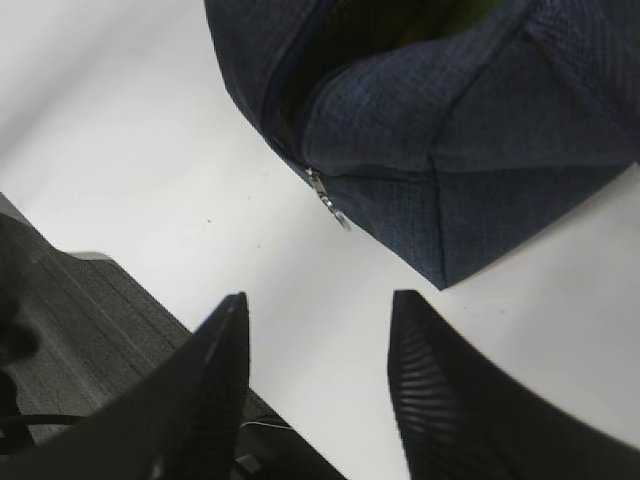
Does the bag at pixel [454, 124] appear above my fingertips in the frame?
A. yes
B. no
A
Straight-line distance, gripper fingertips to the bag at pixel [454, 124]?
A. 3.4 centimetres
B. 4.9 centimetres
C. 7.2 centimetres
C
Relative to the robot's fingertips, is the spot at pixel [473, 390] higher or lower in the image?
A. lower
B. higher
A
